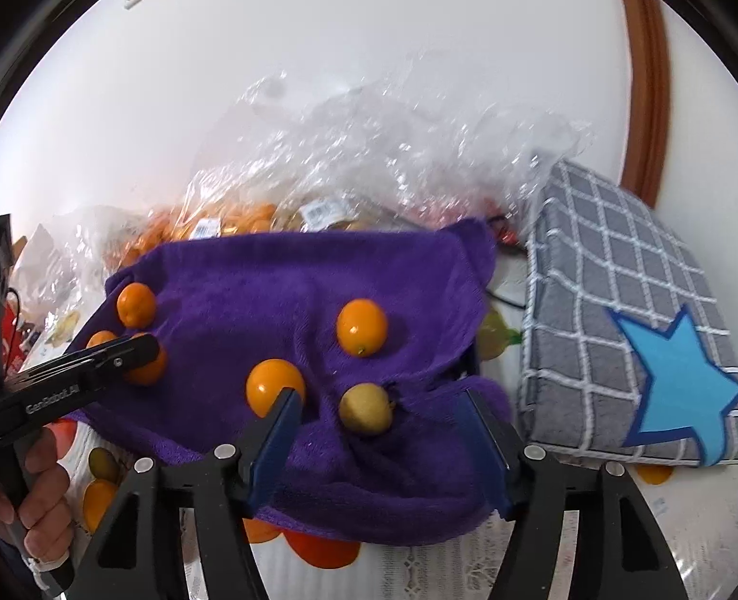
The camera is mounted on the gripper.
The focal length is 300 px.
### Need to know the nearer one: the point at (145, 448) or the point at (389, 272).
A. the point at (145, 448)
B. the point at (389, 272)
A.

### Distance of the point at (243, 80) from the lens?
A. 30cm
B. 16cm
A.

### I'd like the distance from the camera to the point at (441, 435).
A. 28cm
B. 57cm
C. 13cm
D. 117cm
C.

